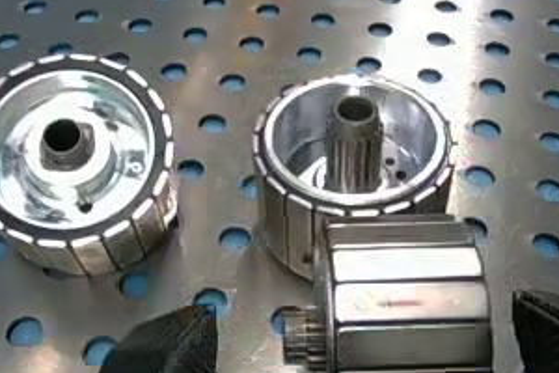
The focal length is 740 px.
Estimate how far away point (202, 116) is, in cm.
16.6
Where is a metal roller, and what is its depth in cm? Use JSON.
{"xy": [394, 338], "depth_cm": 9.8}
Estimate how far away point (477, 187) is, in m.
0.15
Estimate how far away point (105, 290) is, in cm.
13.6
